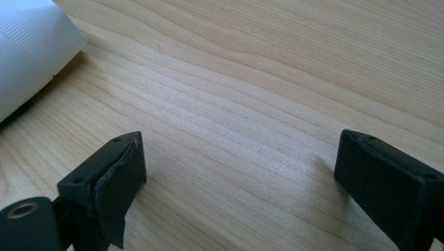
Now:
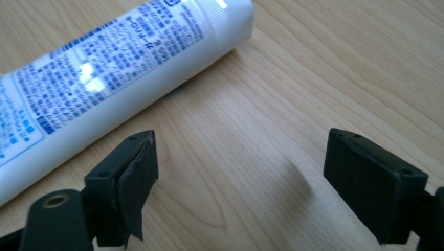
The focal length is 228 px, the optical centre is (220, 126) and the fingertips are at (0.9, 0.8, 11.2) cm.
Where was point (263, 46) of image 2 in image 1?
[119, 47]
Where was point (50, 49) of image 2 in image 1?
out of view
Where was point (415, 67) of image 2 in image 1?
[278, 25]
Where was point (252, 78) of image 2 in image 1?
[107, 81]
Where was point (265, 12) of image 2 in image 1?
[121, 13]
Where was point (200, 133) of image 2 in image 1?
[47, 153]
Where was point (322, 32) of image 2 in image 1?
[181, 18]
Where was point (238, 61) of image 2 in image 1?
[90, 67]
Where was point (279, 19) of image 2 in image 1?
[135, 16]
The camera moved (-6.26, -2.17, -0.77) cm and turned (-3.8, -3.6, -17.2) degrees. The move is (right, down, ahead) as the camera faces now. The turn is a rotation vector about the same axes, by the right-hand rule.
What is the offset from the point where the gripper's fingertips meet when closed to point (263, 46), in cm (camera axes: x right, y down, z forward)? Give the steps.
Same point in image 1: (119, 47)
Lens distortion: small
With the camera's turn undone = (119, 47) rotated by (3.8, 3.6, 17.2) degrees = (163, 7)
Parallax in x = 163 - 263 = -100 px
Pixels from centre = 163 - 220 = -57 px
Depth = (focal length * move right - pixels from centre * move ahead) / parallax = (228 * (-6.26) - (-57) * (-0.77)) / (-100) = (-1427.28 - 43.89) / (-100) = -1471.17 / (-100) = 14.7 cm
Right of the camera = (x - centre x) * depth / focal length = (263 - 220) * 14.7 / 228 = 2.8 cm
Down from the camera = (y - centre y) * depth / focal length = (46 - 126) * 14.7 / 228 = -5.2 cm
From the fingertips = (right, down, depth) - fingertips = (2.8, -5.2, 14.7) - (0.9, 0.8, 11.2) = (1.9, -6.0, 3.5) cm
Between the fingers? no
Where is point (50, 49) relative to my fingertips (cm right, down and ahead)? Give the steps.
Same point in image 1: out of view, so can't triangulate
Depth ~ 13.0 cm
Right of the camera = (x - centre x) * depth / focal length = (50 - 220) * 13.0 / 228 = -9.7 cm
Down from the camera = (y - centre y) * depth / focal length = (49 - 126) * 13.0 / 228 = -4.4 cm
From the fingertips = (right, down, depth) - fingertips = (-9.7, -4.4, 13.0) - (0.9, 0.8, 11.2) = (-10.6, -5.2, 1.8) cm
Between the fingers? no
